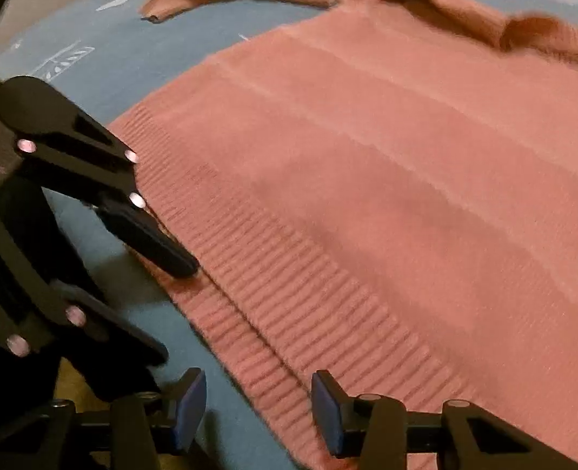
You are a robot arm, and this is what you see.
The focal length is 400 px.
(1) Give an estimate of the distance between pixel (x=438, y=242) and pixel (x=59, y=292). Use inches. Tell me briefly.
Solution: 7.2 inches or so.
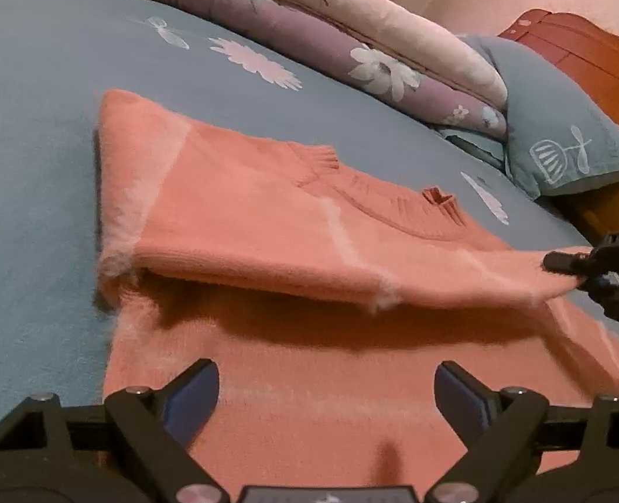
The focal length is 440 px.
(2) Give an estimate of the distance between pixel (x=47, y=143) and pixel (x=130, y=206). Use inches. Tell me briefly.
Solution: 3.9 inches or so.
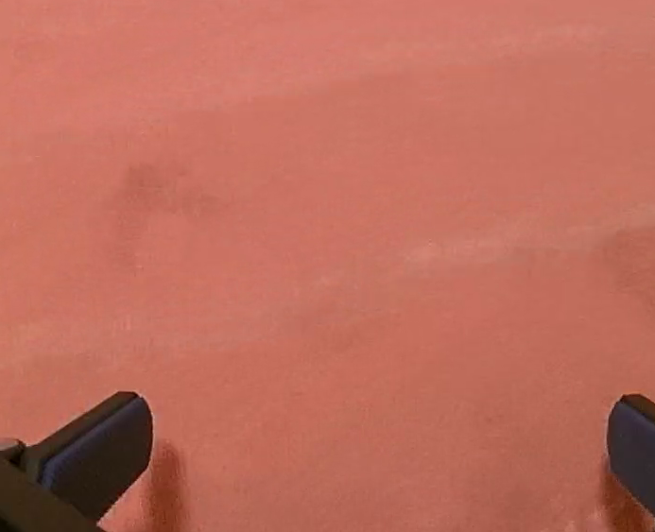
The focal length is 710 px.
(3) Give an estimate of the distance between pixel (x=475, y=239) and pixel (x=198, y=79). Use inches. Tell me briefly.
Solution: 4.5 inches or so.
